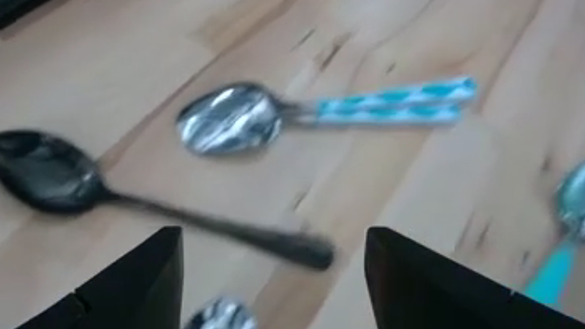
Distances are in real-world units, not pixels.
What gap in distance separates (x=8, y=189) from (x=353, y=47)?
0.234 metres

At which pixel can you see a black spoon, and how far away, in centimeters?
(55, 171), 22.3 centimeters

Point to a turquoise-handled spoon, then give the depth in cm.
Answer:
(231, 120), 28.0 cm

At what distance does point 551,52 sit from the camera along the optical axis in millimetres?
426

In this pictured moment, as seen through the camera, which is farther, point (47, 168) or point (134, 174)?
point (134, 174)

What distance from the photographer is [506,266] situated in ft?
0.996

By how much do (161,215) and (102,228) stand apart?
29 millimetres

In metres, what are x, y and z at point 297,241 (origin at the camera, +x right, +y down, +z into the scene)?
(0.002, 0.039, 0.266)

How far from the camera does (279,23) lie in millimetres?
344

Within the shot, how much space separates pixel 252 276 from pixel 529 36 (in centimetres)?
31.0

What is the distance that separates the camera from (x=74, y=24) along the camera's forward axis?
28.8 cm

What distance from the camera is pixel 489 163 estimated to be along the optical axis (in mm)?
342

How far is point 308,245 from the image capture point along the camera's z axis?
10.50 inches

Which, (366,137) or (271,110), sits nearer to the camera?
(271,110)

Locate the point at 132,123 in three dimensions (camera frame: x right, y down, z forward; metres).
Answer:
(-0.085, -0.022, 0.269)

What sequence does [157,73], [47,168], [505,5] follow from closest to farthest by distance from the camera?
[47,168]
[157,73]
[505,5]

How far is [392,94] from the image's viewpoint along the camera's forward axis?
334mm

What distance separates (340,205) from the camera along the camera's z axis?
0.287 meters

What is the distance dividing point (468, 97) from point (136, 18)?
0.220m
